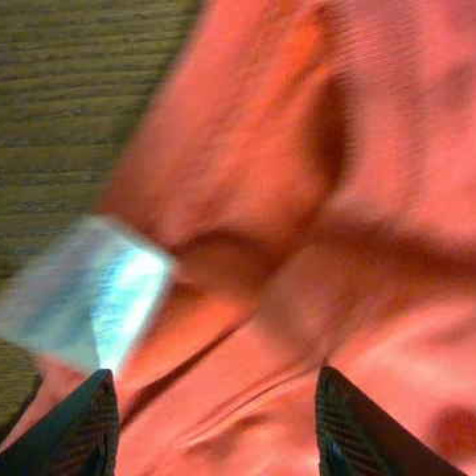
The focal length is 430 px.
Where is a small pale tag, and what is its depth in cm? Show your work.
Location: (73, 310)
Opposite edges: (29, 265), (140, 333)
Span in the image = √((140 − 29)² + (333 − 265)²) = 130 px
Real span ≈ 3.8 cm
Depth = focal length × real span / span in the image = 430 × 3.8 / 130 = 12.6 cm
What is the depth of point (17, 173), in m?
0.119
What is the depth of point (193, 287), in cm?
12.3
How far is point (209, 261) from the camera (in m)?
0.122
